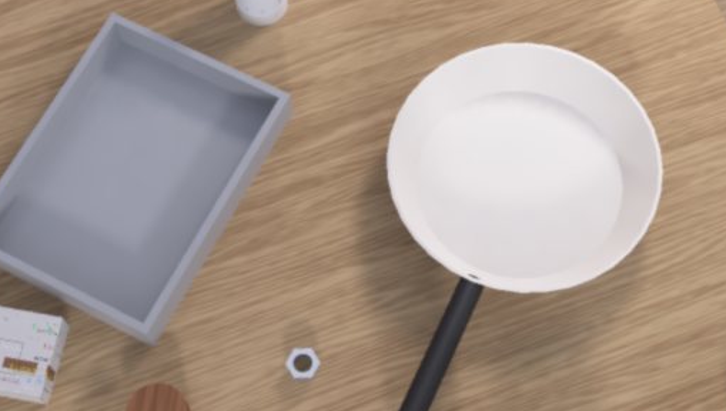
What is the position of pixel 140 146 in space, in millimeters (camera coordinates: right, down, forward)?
(-205, -55, 1173)

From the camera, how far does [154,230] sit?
114.0cm

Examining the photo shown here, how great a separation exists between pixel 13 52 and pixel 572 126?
0.534 m

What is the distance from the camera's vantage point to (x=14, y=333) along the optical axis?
107.7 centimetres

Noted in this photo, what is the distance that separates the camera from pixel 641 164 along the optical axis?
3.727ft

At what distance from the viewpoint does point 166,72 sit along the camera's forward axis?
1203 millimetres

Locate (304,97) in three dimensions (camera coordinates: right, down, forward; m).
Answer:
(-0.055, -0.101, 1.195)

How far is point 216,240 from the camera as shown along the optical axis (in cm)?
113.6

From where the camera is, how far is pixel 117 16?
1.188 metres

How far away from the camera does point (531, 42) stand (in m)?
1.216

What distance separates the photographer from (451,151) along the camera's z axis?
1168 mm

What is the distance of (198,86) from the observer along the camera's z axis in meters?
1.197

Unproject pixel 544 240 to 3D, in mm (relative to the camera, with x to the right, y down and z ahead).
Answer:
(161, 31, 1133)

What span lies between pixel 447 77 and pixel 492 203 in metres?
0.122
